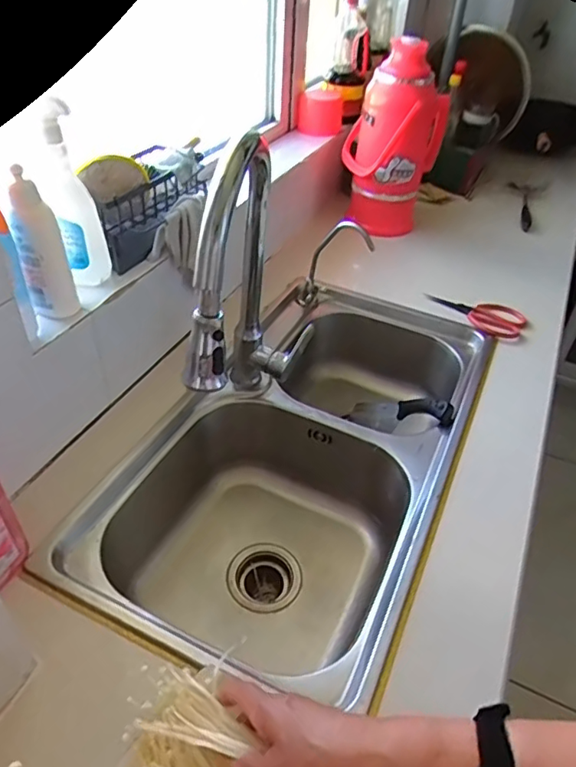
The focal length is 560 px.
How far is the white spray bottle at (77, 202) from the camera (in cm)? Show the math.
Endpoints: (44, 99), (97, 286)
Physical size ~ 24.8 cm
Size in the image = sqrt((97 - 44)**2 + (286 - 99)**2) = 194 px
Depth = focal length * physical size / size in the image = 560 * 24.8 / 194 = 71.6 cm
